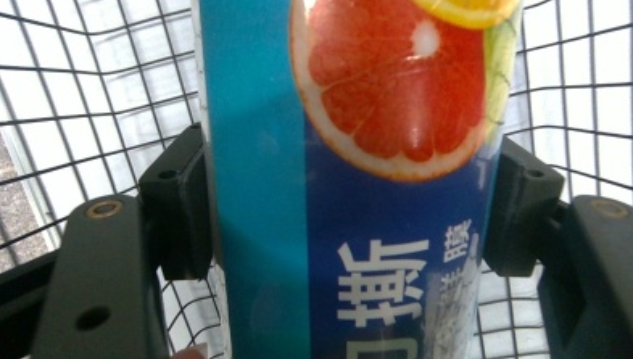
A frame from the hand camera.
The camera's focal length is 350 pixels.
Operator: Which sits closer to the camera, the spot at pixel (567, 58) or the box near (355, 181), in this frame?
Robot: The box near (355, 181).
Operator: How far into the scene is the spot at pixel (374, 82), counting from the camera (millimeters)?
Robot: 63 mm.
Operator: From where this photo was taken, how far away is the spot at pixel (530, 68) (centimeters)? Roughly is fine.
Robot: 17 cm.
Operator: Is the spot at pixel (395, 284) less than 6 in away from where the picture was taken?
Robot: Yep.
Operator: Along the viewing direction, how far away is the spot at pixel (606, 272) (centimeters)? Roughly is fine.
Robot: 6 cm.
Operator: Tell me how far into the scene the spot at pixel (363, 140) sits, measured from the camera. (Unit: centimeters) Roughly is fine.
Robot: 7 cm.
